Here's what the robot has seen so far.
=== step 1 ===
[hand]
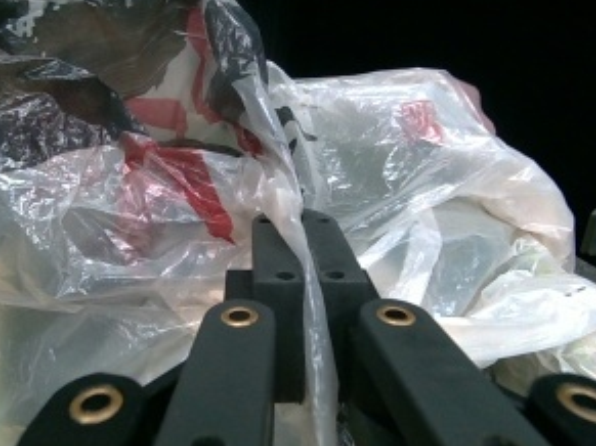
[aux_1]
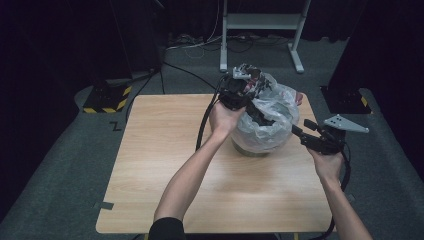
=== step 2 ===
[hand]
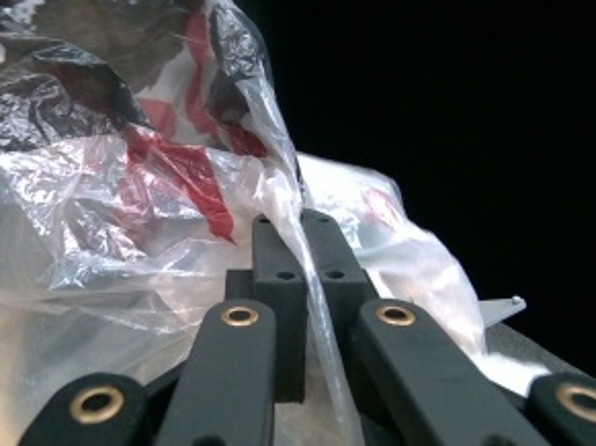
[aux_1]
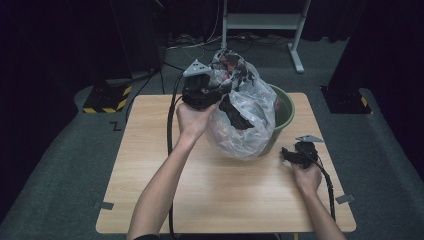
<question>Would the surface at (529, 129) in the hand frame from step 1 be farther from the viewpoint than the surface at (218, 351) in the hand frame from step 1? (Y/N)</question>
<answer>Y</answer>
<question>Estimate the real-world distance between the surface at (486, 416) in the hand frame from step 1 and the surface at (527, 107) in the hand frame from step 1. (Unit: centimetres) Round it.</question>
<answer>around 101 cm</answer>
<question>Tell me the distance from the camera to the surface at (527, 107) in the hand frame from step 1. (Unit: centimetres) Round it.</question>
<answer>around 93 cm</answer>
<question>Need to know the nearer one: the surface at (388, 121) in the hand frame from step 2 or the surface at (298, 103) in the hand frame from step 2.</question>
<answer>the surface at (388, 121) in the hand frame from step 2</answer>
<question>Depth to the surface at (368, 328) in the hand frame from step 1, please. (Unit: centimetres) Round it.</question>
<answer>around 7 cm</answer>
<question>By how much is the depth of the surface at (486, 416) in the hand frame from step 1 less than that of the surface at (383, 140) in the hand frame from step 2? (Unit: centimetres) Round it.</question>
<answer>116 cm</answer>
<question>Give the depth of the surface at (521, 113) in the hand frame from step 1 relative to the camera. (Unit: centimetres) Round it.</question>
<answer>around 94 cm</answer>
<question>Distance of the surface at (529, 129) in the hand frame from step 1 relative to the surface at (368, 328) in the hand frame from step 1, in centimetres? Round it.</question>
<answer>around 100 cm</answer>
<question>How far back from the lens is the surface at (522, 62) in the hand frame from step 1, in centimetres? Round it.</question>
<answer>around 90 cm</answer>
